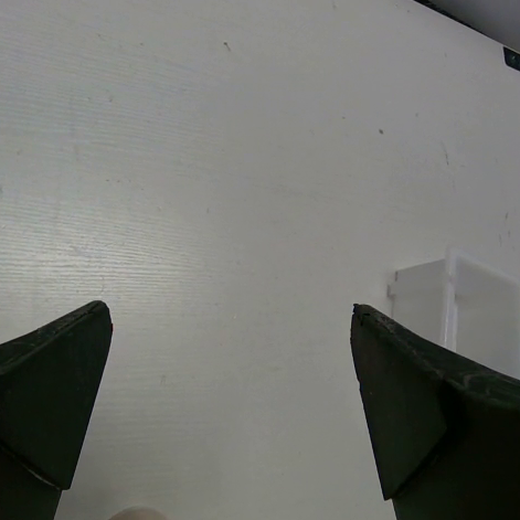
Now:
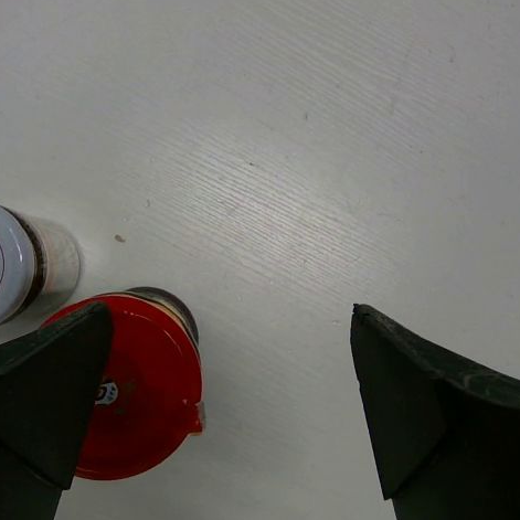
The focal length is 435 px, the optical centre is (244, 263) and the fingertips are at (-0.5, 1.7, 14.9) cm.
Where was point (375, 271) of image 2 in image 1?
[123, 292]
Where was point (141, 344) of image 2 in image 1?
out of view
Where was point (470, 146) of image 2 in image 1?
[157, 162]
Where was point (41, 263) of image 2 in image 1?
out of view
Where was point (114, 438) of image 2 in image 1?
out of view
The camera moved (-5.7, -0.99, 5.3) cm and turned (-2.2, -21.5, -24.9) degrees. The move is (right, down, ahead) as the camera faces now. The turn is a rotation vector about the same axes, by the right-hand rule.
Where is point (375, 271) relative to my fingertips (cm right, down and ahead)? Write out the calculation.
In image 1: (123, 292)
Lens distortion: small
Without the rotation = (123, 292) rotated by (2.2, 21.5, 24.9) degrees = (287, 258)
Parallax in x = 287 - 375 = -88 px
Pixels from centre = 287 - 244 = 43 px
Depth = (focal length × move right - pixels from centre × move ahead) / parallax = (435 × (-5.7) - 43 × 5.3) / (-88) = (-2479.5 - 227.9) / (-88) = -2707.4 / (-88) = 30.8 cm
Right of the camera = (x - centre x) × depth / focal length = (375 - 244) × 30.8 / 435 = 9.3 cm
Down from the camera = (y - centre y) × depth / focal length = (271 - 263) × 30.8 / 435 = 0.6 cm
From the fingertips = (right, down, depth) - fingertips = (9.3, 0.6, 30.8) - (-0.5, 1.7, 14.9) = (9.8, -1.1, 15.9) cm
Between the fingers? no
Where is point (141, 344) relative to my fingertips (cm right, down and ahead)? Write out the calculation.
In image 1: out of view, so can't triangulate
Depth ≈ 15.2 cm
Right of the camera = (x - centre x) × depth / focal length = (141 - 244) × 15.2 / 435 = -3.6 cm
Down from the camera = (y - centre y) × depth / focal length = (344 - 263) × 15.2 / 435 = 2.8 cm
From the fingertips = (right, down, depth) - fingertips = (-3.6, 2.8, 15.2) - (-0.5, 1.7, 14.9) = (-3.1, 1.1, 0.3) cm
Between the fingers? maybe
